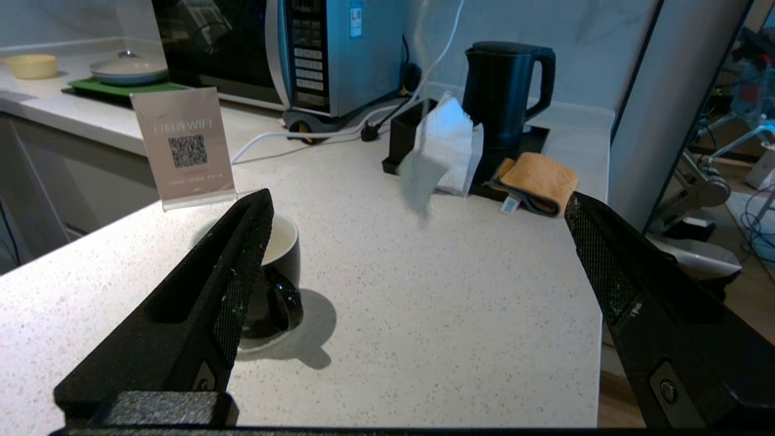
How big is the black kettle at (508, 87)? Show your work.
Actual size ≈ 19.3 cm
Edges: (505, 149), (511, 42)
Apparent size = √((511 − 505)² + (149 − 42)²) = 107 px
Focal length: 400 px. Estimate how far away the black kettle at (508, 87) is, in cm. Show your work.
Depth = focal length × actual size ÷ apparent size = 400 × 19.3 ÷ 107 = 72.1 cm
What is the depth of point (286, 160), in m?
0.697
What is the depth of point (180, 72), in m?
0.929
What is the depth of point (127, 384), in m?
0.066
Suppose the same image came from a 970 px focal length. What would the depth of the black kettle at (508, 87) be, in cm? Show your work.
Depth = focal length × actual size ÷ apparent size = 970 × 19.3 ÷ 107 = 175.0 cm
